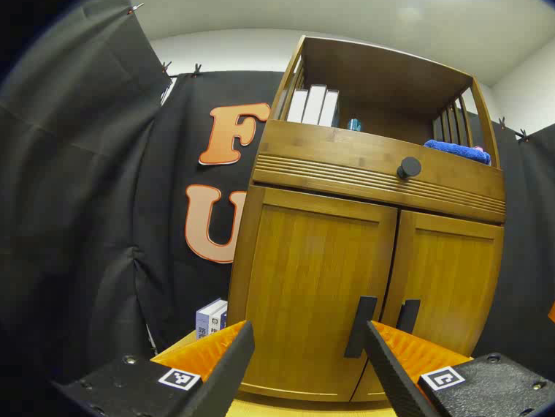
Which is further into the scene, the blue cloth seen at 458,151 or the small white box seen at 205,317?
small white box
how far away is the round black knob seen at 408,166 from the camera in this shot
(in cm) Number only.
36.6
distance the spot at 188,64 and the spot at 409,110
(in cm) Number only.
132.5
